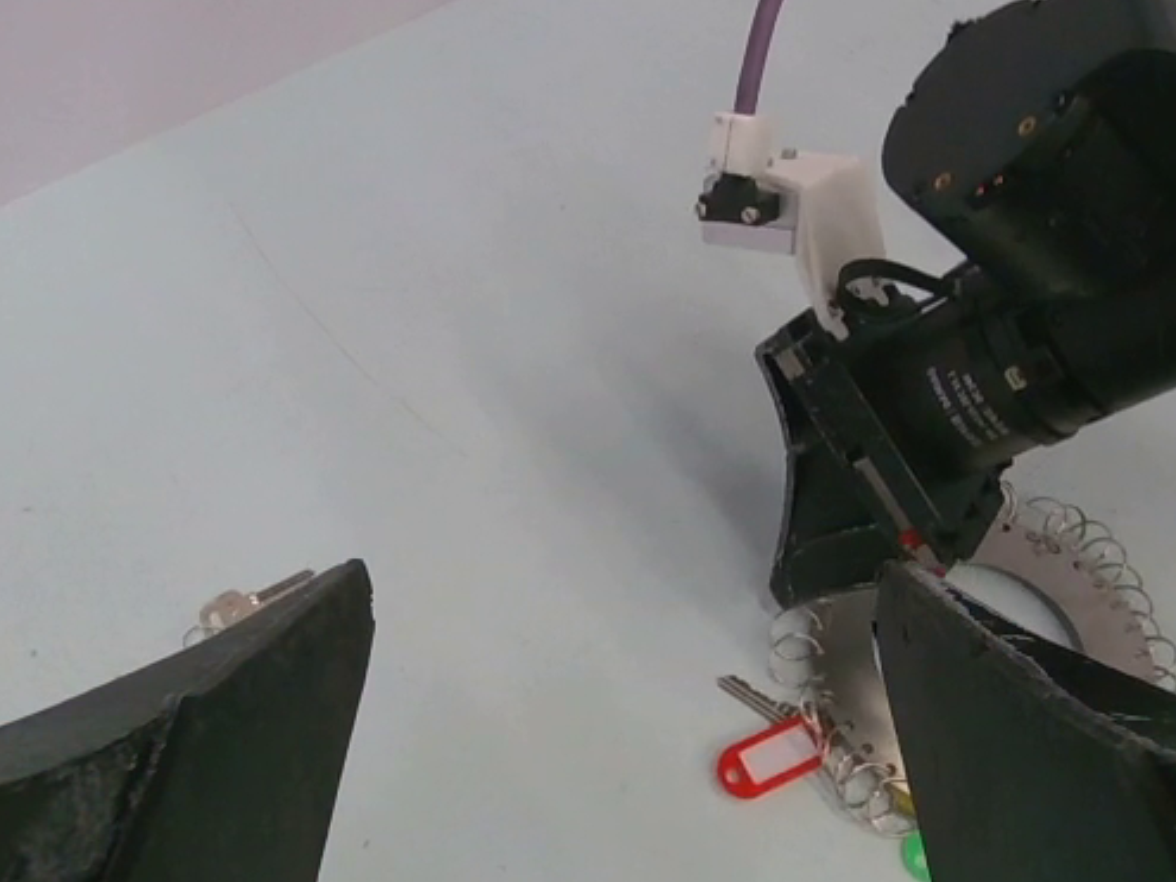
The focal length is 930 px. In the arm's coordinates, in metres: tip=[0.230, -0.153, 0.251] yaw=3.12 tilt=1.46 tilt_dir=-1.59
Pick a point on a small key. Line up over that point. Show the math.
Small key: at (730, 683)
Going straight down, the gripper lands at: (665, 871)
Gap right in the image ≈ 0.029 m
Gap up in the image ≈ 0.074 m
Image right, in the arm's axes = (cos(yaw), sin(yaw)) = (cos(3.12), sin(3.12)) = (-1.000, 0.022)
Image up, in the arm's axes = (-sin(yaw), cos(yaw)) = (-0.022, -1.000)
Move = gap right × image right + gap up × image up = 0.029 × (-1.000, 0.022) + 0.074 × (-0.022, -1.000) = (-0.031, -0.073) m
Target = tip + move = (0.230, -0.153) + (-0.031, -0.073) = (0.199, -0.226) m
Length of the move = √((-0.031)² + (-0.073)²) = 0.079 m
Lined up before the move (within 0.02 m)? 0.079 ≥ 0.02, so no
